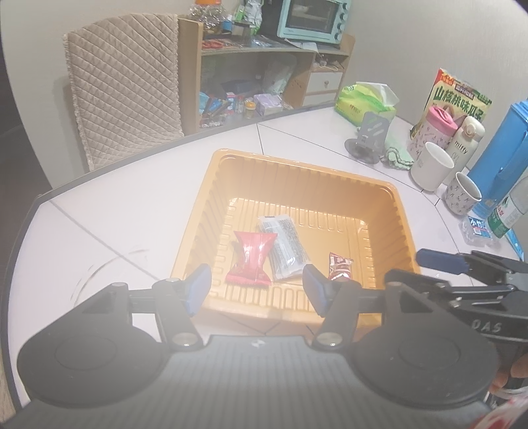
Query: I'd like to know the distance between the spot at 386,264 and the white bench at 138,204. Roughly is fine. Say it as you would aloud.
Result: Thirty-six centimetres
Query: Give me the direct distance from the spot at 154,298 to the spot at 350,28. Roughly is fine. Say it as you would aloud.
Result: One hundred forty-nine centimetres
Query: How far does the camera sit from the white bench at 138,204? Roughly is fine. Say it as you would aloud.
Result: Thirty-three centimetres
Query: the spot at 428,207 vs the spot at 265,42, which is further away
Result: The spot at 265,42
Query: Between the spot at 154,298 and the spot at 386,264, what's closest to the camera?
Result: The spot at 154,298
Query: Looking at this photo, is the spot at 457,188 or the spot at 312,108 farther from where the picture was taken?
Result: The spot at 312,108
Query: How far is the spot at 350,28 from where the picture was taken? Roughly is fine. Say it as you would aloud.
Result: One hundred one centimetres
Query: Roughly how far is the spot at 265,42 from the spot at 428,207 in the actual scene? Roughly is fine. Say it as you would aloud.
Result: Ninety centimetres
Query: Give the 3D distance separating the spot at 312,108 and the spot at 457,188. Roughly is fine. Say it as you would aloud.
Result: Forty-two centimetres
